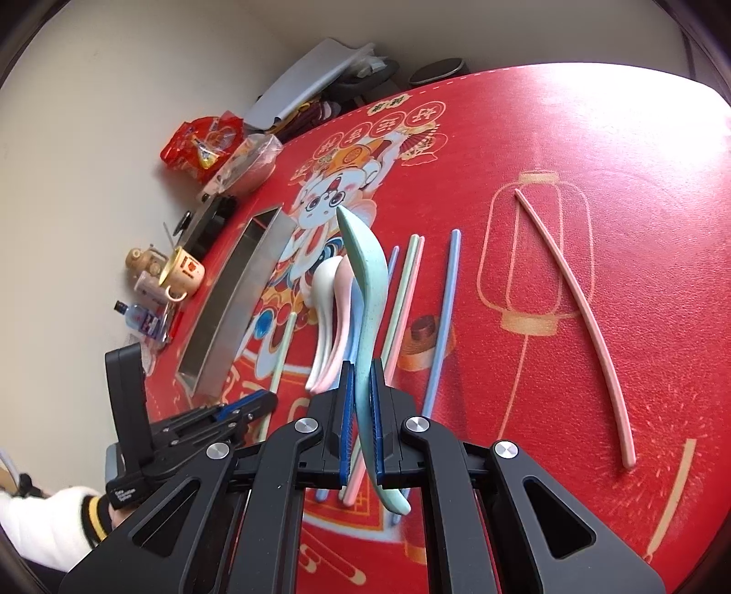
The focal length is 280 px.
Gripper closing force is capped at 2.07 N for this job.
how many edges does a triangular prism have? 9 edges
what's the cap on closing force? 2.07 N
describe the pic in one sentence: A wrist-camera view of a gripper over a red, decorated tabletop with pastel utensils, a rectangular tray and assorted items along the far left side.
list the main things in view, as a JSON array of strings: ["gripper", "spoons", "chopsticks", "metal tray", "mug", "small bottle", "red plastic packet", "red tabletop"]
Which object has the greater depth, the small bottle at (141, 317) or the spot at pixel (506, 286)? the small bottle at (141, 317)
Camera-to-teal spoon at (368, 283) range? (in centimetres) 11.7 cm
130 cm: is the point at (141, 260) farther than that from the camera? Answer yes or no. no
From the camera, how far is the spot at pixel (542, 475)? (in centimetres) 5.0 cm
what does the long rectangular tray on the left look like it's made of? Shiny metal
